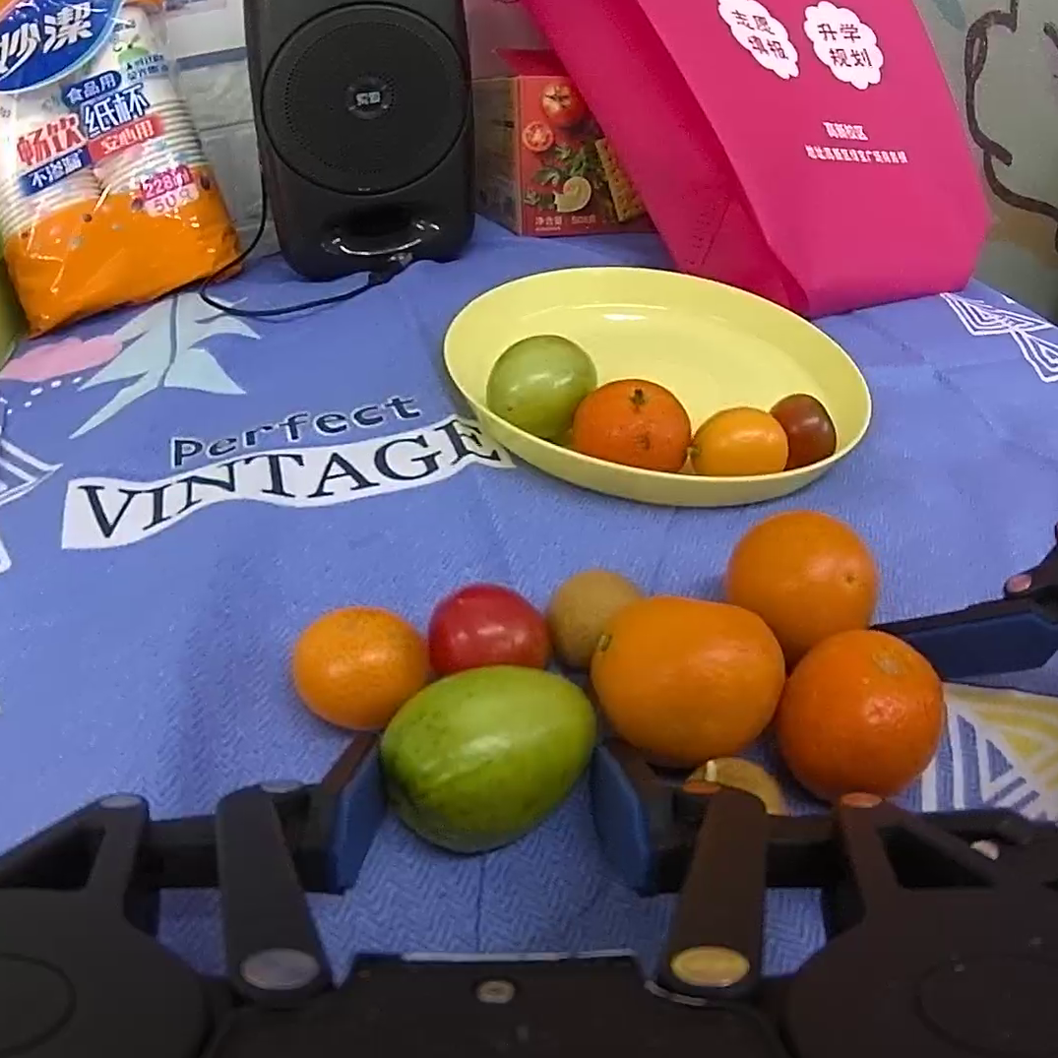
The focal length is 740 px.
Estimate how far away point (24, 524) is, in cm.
23.5
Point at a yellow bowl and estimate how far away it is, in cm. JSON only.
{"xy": [713, 342], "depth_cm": 33.9}
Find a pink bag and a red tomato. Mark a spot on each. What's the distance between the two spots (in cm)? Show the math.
Pink bag: pixel (762, 76), depth ~ 33.5 cm
Red tomato: pixel (477, 626), depth ~ 17.1 cm
Difference in the image plane ~ 34.6 cm
Depth difference = 33.5 - 17.1 = 16.4 cm
Total distance = sqrt(difference in the image plane**2 + depth difference**2) = sqrt(34.6**2 + 16.4**2) = 38.3 cm
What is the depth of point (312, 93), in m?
0.330
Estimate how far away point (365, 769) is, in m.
0.130
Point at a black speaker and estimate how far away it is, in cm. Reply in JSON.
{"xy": [357, 53], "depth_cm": 32.3}
